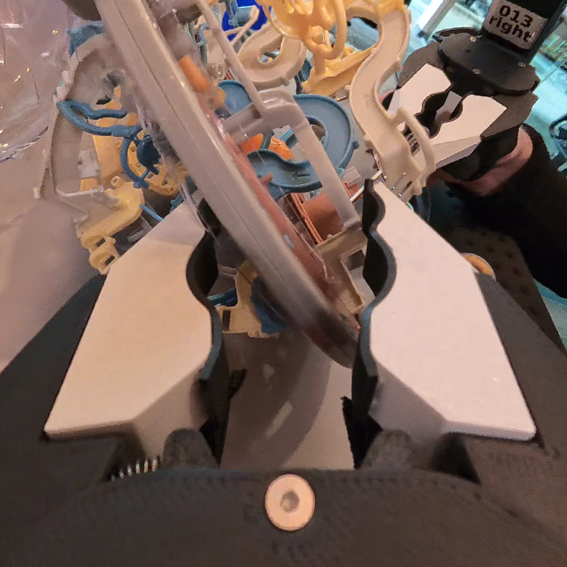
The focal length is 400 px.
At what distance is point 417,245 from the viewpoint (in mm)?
99

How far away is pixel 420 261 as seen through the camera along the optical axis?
0.311 feet

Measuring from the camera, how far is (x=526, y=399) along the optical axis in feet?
0.222

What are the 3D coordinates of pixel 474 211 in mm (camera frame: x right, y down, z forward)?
(204, -82, 408)

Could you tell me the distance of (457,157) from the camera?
240mm

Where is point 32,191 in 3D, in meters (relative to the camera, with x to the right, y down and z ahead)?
(-0.136, -0.053, 0.214)

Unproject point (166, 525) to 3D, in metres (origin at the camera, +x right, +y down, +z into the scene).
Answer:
(-0.014, 0.028, 0.052)

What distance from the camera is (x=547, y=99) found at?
4114mm

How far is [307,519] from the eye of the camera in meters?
0.053

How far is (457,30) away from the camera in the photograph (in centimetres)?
36.2

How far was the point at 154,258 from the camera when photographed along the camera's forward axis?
98 millimetres

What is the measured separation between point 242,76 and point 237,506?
0.102m

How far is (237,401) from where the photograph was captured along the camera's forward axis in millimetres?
214
